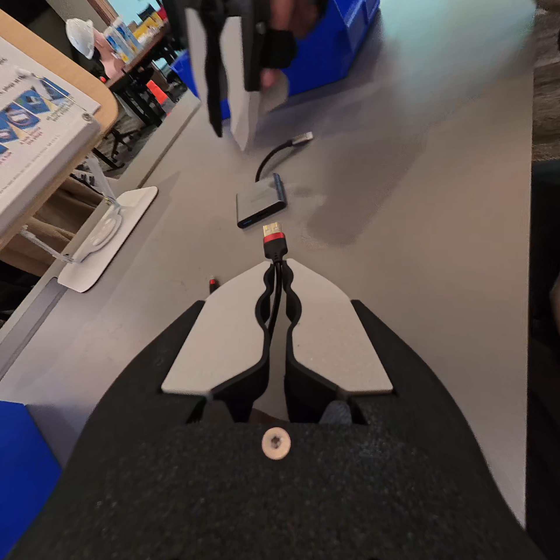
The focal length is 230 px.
- How far is the grey hub at (260, 203) to the blue bin at (327, 45)? Report lengths in mm.
- I'd say 222 mm.
- Which is farther from the spot the photo was taken from, the loose connector at (301, 140) or pixel (302, 110)?
- Pixel (302, 110) is the farther one.
- Is the grey hub at (260, 203) less than 500 mm out from the lens?
- Yep
- how far away is the grey table at (394, 303) from the camera in this shot
Report lengths in mm.
- Looks like 152 mm.
